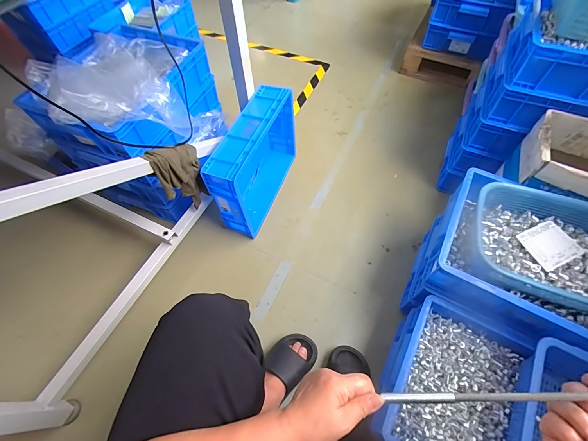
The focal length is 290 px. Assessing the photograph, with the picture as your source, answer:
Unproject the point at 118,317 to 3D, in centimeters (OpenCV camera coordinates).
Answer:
(-43.0, 23.8, 70.7)

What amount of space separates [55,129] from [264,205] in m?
0.597

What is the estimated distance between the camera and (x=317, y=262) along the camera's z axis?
90.6 centimetres

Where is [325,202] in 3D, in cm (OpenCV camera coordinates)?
(11.4, -6.5, 102.7)

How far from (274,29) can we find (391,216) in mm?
1422

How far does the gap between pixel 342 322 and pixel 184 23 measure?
148.3 cm

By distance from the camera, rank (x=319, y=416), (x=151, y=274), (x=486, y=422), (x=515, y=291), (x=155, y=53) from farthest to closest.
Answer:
(x=155, y=53) → (x=151, y=274) → (x=515, y=291) → (x=486, y=422) → (x=319, y=416)

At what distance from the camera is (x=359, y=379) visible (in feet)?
1.178

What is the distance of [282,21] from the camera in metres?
1.767

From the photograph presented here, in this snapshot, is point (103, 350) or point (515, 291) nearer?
point (515, 291)

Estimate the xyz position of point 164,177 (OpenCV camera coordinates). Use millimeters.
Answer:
(-295, -98, 654)

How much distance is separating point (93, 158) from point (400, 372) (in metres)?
0.970

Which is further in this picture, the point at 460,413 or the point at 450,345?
the point at 450,345

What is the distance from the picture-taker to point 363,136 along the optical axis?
3.933 ft

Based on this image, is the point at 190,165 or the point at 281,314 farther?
the point at 281,314

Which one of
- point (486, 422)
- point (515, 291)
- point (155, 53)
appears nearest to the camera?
point (486, 422)

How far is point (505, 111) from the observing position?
0.768 m

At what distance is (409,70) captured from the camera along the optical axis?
55.60 inches

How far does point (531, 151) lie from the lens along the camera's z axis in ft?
2.298

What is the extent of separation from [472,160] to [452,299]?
0.502 metres

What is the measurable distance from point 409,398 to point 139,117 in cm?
73.4

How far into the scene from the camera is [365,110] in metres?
1.279

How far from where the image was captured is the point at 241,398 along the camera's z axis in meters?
0.381
